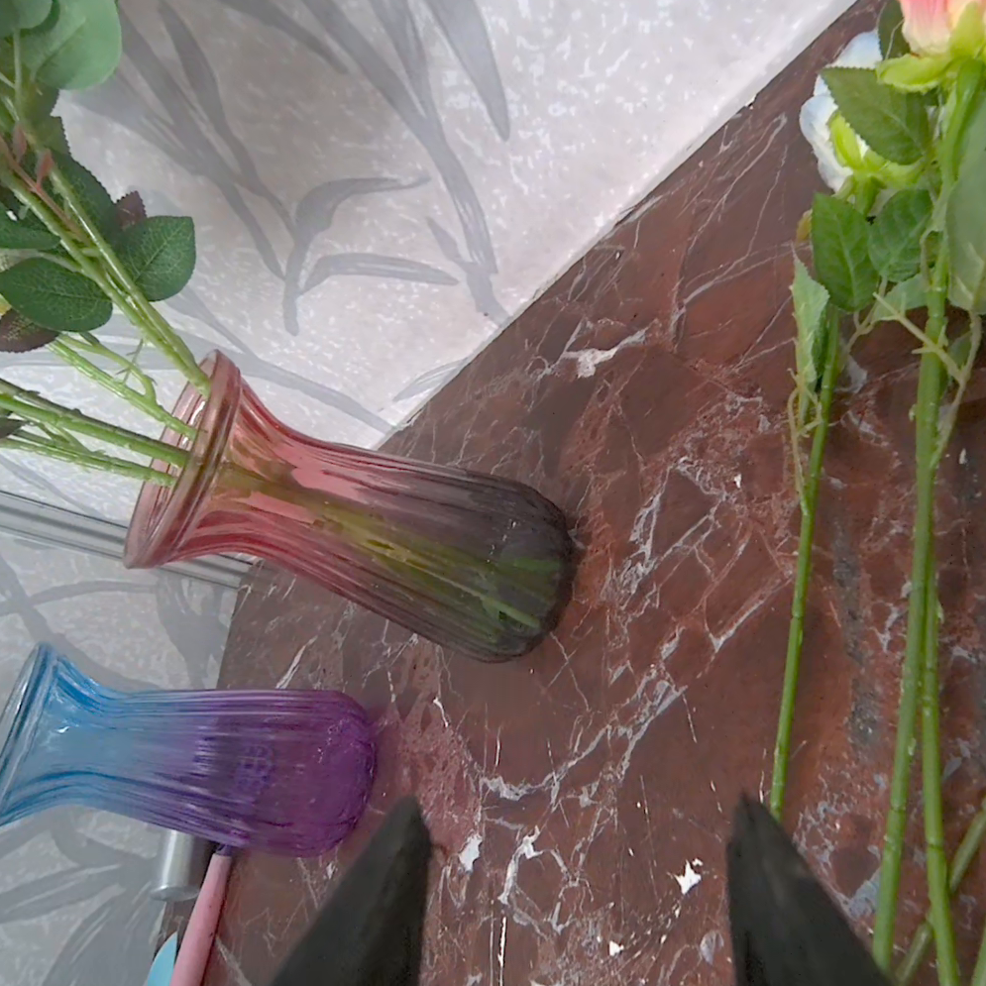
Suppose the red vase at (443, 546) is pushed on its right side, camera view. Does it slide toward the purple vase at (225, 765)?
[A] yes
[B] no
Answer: A
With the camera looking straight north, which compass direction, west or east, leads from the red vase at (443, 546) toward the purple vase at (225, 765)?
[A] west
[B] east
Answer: A
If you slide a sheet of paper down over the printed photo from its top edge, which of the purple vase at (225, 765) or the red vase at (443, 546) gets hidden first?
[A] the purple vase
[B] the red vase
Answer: B
